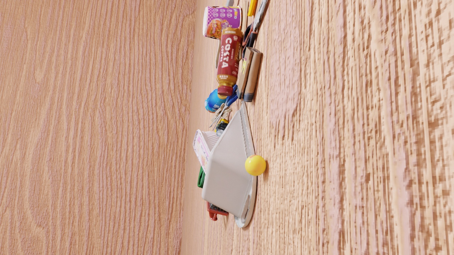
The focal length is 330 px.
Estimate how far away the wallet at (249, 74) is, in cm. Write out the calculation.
Opposite edges: (254, 48), (243, 100)
Actual size ≈ 12.3 cm
Apparent size = sqrt((254 - 243)^2 + (100 - 48)^2) = 53 px
Depth = focal length * actual size / apparent size = 330 * 12.3 / 53 = 76.6 cm
